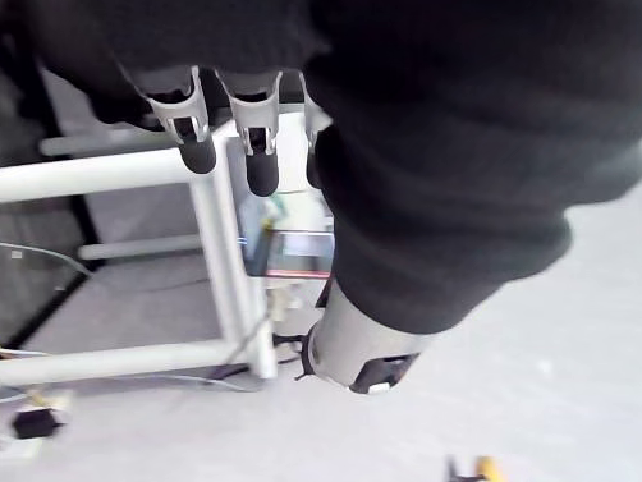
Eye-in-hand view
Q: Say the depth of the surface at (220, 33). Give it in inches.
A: 2.9 inches
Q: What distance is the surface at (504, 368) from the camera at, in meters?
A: 0.722 meters
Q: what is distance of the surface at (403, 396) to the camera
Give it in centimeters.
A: 67.0 centimeters
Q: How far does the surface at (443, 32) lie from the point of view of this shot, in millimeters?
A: 61 millimeters
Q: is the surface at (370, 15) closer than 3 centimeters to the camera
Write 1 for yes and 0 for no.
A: 0
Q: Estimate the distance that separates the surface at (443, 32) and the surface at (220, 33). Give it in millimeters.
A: 41 millimeters
